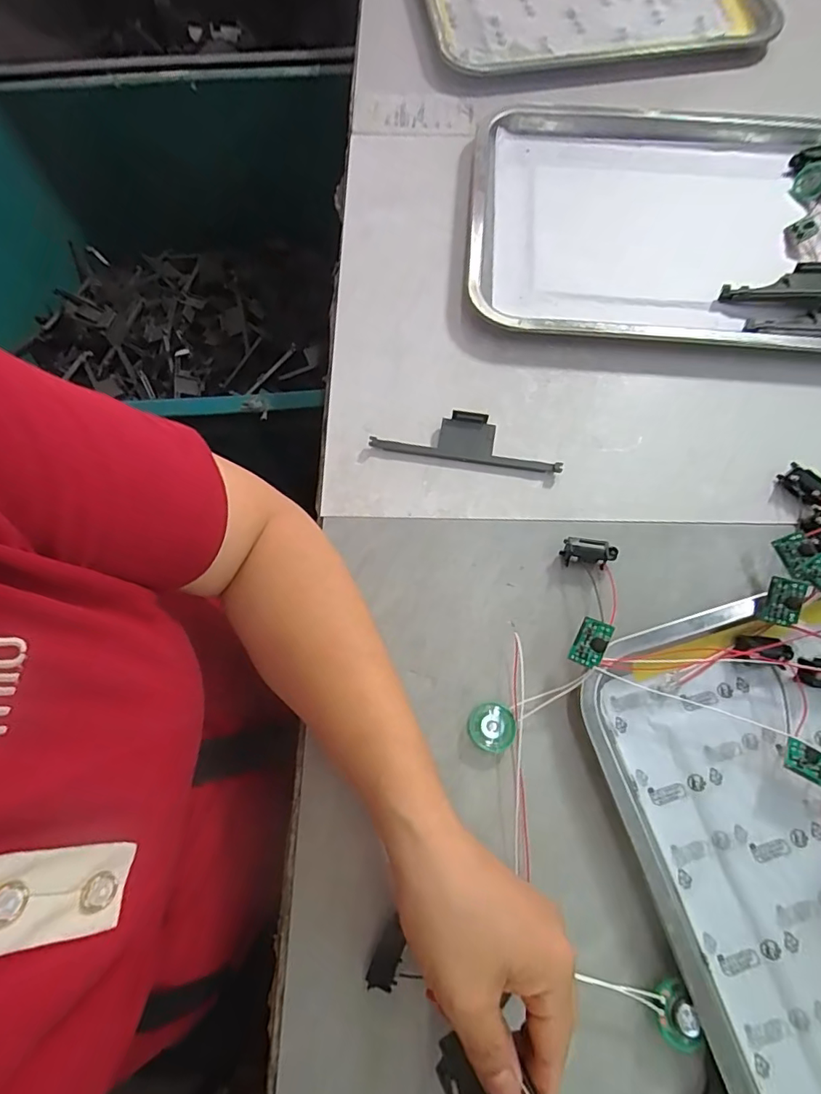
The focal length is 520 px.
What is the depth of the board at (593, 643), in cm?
31.2
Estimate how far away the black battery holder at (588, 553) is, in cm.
35.2
